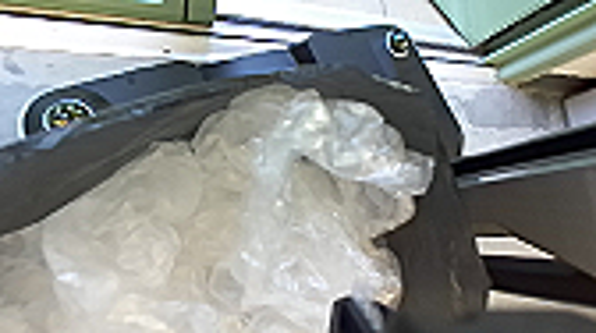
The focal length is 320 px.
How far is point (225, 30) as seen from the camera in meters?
0.777

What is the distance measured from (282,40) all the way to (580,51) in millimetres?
954

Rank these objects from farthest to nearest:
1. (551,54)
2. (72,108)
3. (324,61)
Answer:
(551,54)
(324,61)
(72,108)

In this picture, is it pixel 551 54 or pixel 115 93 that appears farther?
pixel 551 54

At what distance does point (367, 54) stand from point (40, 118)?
504mm

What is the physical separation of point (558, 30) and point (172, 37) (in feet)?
3.827

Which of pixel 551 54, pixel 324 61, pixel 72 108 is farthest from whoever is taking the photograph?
pixel 551 54

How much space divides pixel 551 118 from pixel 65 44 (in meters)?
1.600

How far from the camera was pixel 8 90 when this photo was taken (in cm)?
58.9

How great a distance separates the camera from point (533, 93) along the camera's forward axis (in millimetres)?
1252

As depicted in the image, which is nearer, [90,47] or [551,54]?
[90,47]

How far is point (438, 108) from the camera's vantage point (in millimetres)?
610

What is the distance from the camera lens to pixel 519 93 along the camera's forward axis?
1.215 meters

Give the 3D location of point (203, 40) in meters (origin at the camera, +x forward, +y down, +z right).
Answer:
(0.748, -0.294, -0.218)

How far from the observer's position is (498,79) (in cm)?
118.0

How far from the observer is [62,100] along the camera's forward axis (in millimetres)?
388

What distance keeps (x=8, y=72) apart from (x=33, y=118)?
1.116ft

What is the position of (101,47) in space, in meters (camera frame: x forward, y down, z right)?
(0.661, -0.245, -0.404)

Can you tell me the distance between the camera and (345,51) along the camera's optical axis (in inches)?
23.10

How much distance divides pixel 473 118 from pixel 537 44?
33.4cm

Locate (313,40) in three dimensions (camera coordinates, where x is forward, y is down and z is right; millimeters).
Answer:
(583, -229, 29)

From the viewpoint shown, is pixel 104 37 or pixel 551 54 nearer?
pixel 104 37

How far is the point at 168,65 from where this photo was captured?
17.98 inches
